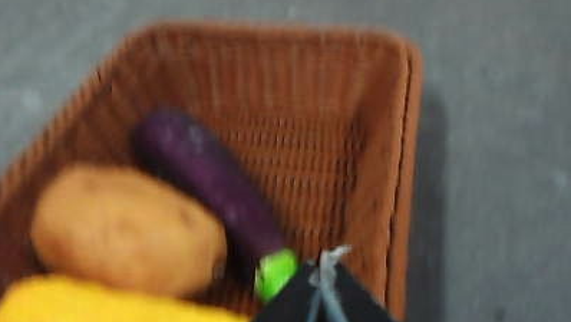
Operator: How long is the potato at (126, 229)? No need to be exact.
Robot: Around 87 mm
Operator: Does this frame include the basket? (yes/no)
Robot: Yes
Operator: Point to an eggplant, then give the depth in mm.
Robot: (213, 186), 321 mm
